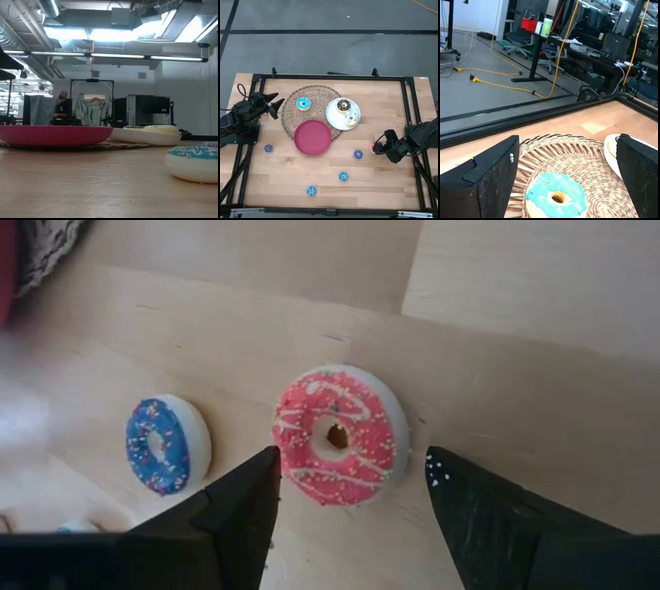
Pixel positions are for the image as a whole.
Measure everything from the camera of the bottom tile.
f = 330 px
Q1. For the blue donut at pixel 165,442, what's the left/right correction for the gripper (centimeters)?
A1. The left-right offset of the blue donut at pixel 165,442 with respect to the end effector is 8.4 centimeters to the left.

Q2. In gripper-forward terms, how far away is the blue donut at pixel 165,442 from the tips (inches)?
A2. The approach depth from the fingertips to the blue donut at pixel 165,442 is about 1.5 inches.

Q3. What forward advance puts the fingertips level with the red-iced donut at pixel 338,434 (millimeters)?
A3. The forward distance from the fingertips along the gripper's axis to the red-iced donut at pixel 338,434 is 9 millimeters.

